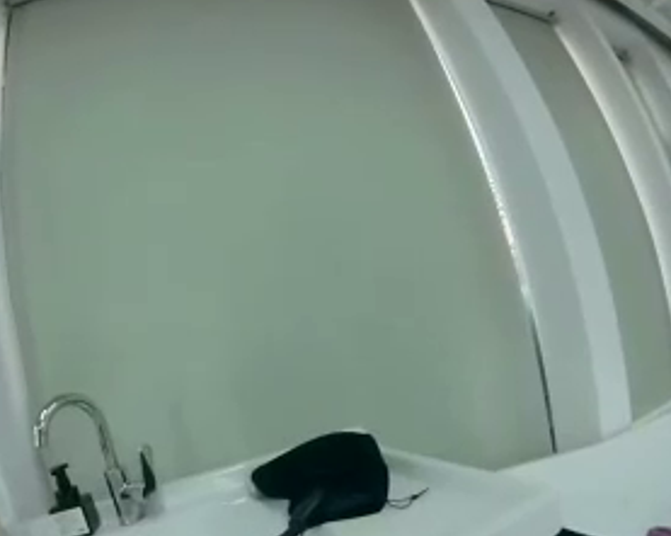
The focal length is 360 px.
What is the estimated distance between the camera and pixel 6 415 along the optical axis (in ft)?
1.786

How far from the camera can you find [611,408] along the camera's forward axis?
104.3 cm

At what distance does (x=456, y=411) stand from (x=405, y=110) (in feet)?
3.293

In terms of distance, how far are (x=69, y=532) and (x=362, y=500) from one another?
0.518 m

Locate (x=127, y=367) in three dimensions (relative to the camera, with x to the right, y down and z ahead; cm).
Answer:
(-48.5, 20.9, 74.6)

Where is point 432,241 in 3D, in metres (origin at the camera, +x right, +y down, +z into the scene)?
(0.295, -0.087, 1.170)

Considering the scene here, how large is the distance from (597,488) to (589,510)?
0.145 metres

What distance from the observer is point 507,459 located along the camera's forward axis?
1.031 metres

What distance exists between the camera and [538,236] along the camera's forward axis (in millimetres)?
1230

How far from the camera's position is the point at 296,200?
3.443 feet

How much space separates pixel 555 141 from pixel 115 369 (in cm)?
156.6

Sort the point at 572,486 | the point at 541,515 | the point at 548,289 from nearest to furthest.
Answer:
1. the point at 541,515
2. the point at 572,486
3. the point at 548,289

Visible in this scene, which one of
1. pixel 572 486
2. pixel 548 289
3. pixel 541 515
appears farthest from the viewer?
pixel 548 289

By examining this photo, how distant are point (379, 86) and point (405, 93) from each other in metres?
0.102

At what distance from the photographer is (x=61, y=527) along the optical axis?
40.6 centimetres

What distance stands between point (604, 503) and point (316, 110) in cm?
125.1

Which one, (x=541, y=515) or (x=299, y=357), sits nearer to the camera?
(x=541, y=515)

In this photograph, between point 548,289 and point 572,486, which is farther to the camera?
point 548,289

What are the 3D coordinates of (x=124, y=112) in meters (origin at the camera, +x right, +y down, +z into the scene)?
(-0.571, -0.481, 0.977)

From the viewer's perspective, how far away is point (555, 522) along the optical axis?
0.304m

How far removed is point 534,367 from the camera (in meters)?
1.178

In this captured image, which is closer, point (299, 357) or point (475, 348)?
point (299, 357)

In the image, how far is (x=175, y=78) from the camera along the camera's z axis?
1.068 metres
